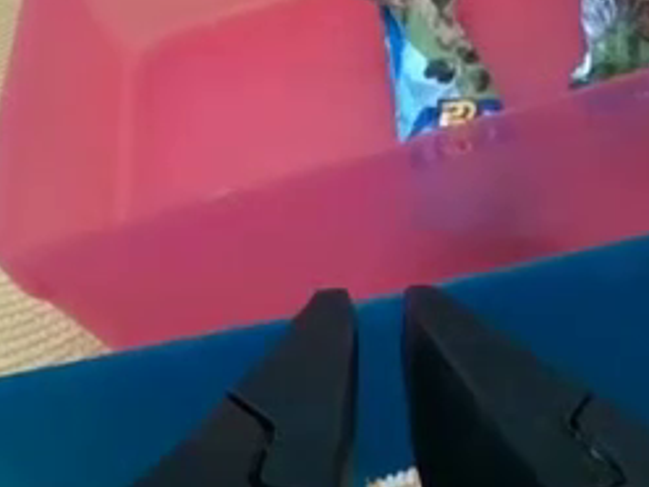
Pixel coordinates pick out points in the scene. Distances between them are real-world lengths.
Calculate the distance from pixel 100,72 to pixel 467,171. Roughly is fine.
That's roughly 17 cm.

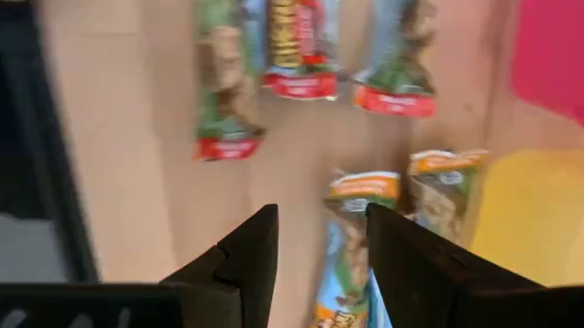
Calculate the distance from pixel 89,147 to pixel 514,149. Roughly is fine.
That's roughly 24 cm.

